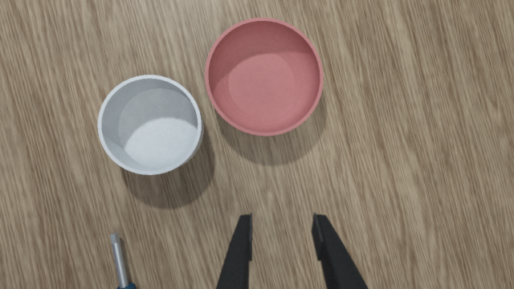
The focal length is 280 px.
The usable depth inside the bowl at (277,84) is 3.3 cm.
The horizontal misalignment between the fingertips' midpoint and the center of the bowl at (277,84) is 11.6 cm.
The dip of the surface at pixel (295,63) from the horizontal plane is 35 degrees.
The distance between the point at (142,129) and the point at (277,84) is 17.2 cm.
